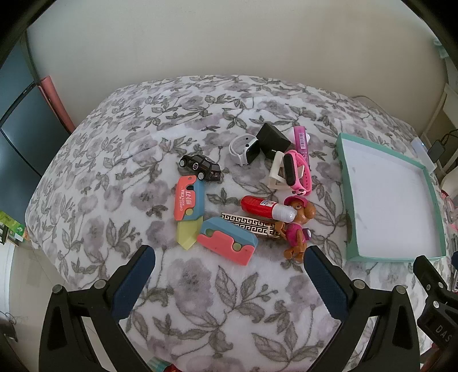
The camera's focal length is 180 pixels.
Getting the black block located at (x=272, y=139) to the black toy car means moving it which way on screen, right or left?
left

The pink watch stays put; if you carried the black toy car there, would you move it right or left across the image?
right

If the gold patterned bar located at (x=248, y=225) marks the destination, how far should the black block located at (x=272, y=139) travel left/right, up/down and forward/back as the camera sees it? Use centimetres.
left 4.5cm; down 12.7cm; back 4.1cm

